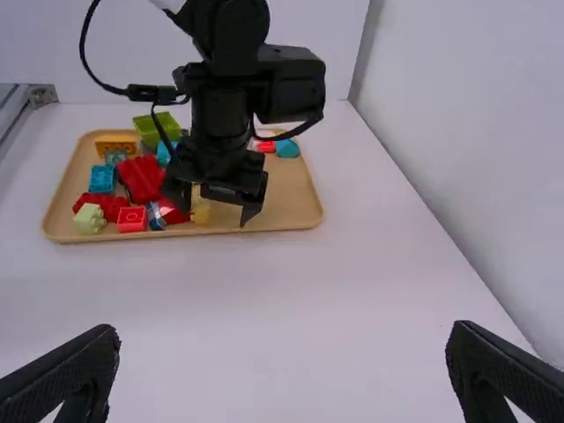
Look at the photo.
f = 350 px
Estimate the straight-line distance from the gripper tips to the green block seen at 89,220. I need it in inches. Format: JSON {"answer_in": 16.1}
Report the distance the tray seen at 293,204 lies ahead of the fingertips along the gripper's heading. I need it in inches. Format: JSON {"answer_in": 16.3}
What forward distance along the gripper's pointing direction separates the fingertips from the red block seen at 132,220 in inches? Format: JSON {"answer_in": 12.8}
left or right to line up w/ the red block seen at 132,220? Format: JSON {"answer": "left"}
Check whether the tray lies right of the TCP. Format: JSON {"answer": true}
